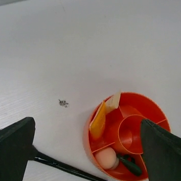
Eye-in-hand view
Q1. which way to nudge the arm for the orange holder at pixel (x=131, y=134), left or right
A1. It's right for the orange holder at pixel (x=131, y=134).

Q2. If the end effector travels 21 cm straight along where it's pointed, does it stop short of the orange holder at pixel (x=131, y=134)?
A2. Nope

